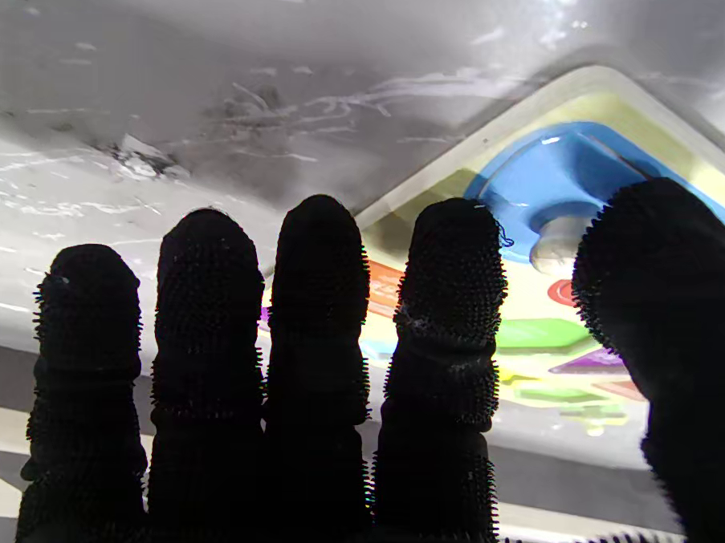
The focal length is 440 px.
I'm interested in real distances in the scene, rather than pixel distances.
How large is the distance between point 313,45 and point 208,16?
0.016m

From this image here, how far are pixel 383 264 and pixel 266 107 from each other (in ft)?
0.205

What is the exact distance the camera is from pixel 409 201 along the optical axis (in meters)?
0.102

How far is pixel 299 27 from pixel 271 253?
0.272 ft

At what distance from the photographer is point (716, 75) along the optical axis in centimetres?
7.0

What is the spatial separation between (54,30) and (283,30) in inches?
1.49

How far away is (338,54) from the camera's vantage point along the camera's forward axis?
0.069m

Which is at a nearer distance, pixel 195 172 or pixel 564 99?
pixel 564 99

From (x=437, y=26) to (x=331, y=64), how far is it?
1.7 centimetres

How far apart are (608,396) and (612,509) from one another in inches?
32.12

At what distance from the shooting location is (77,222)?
12.8cm

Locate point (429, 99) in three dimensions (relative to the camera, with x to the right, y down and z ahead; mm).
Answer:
(11, -29, 76)

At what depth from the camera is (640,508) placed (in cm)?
95.9

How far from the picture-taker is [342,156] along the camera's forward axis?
9.2 cm

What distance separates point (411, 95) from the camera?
76 mm

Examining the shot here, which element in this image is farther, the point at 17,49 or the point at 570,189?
the point at 570,189

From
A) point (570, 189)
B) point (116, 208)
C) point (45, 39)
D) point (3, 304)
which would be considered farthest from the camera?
point (3, 304)

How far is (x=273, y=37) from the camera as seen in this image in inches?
2.60

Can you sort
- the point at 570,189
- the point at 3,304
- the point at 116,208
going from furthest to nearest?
the point at 3,304 > the point at 116,208 > the point at 570,189

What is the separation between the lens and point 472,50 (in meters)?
0.068

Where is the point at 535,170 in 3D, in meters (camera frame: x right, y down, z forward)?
(0.032, -0.019, 0.089)

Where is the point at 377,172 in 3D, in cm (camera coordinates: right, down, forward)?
(0.3, -2.1, 9.6)

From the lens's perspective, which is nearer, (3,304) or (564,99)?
(564,99)
